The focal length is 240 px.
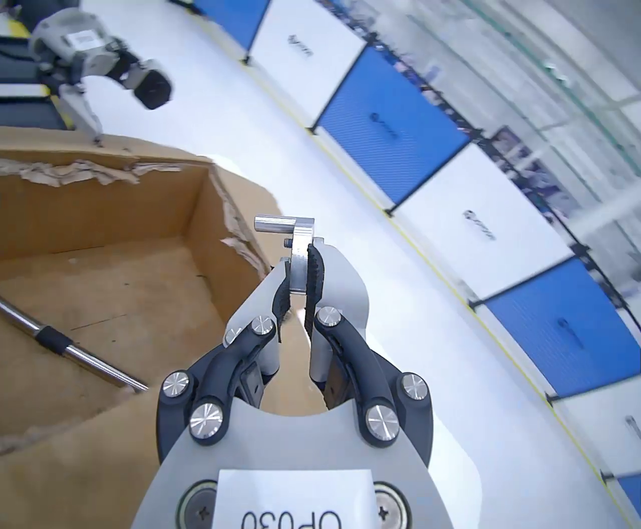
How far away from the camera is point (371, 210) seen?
2.433 meters

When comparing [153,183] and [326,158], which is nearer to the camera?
[153,183]

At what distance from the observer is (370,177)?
280.7 centimetres

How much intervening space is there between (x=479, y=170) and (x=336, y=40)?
1985 millimetres

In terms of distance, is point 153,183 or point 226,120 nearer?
point 153,183

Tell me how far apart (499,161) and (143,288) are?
2.800 m

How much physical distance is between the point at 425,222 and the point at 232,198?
271.1 cm

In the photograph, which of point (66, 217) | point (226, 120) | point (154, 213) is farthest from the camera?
point (226, 120)

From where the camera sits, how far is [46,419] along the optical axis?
218 mm

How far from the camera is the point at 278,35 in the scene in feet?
8.955

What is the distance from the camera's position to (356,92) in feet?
8.321

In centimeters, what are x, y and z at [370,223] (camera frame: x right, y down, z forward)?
(60.9, -33.9, 227.0)

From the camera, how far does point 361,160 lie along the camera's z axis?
2.798m

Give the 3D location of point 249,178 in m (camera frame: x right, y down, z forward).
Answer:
(-0.393, -0.560, 1.682)

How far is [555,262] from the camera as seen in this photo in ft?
6.647

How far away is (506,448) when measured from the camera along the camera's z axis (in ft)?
5.050

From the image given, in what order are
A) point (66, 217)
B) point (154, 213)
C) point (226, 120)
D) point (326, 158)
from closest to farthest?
1. point (66, 217)
2. point (154, 213)
3. point (226, 120)
4. point (326, 158)

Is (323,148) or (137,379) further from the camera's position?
(323,148)

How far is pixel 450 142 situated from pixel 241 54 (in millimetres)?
2732

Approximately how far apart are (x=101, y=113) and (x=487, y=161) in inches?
115.64

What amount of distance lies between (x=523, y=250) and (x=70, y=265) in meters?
3.008

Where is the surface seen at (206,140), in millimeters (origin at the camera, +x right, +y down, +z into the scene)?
(-682, -828, 1664)

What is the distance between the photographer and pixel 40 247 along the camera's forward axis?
27.8 centimetres
